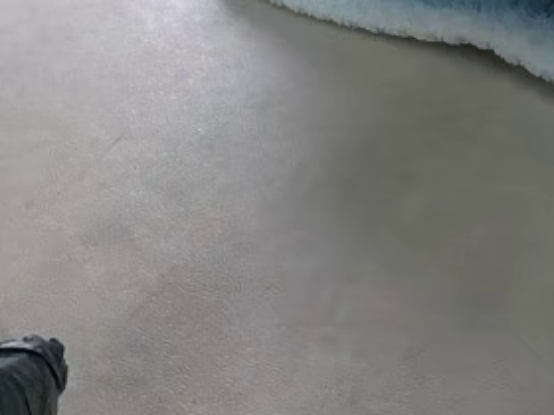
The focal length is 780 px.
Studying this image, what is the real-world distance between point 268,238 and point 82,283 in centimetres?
3.3

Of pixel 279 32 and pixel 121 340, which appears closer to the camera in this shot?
pixel 121 340

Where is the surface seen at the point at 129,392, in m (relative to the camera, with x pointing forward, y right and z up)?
(0.115, -0.022, -0.028)

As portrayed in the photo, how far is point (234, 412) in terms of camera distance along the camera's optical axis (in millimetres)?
109

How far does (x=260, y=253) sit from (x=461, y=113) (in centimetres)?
4.6

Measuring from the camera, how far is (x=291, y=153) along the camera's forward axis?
145 mm

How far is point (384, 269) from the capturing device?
122mm

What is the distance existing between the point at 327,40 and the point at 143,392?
0.288ft

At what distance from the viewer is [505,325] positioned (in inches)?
4.39

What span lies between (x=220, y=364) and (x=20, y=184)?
0.065 metres

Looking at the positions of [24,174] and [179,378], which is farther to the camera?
[24,174]

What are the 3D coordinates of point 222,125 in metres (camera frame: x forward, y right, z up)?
(0.155, -0.011, 0.016)

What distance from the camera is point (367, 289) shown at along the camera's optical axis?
120mm

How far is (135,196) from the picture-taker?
0.146 metres

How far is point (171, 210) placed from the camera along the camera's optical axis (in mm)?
141

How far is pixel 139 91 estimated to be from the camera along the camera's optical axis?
170mm

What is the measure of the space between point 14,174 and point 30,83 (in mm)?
32

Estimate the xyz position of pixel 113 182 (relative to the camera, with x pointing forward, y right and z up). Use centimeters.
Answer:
(15.0, -3.1, 0.5)

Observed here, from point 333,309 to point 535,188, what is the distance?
1.54 inches

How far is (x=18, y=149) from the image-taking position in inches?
6.47
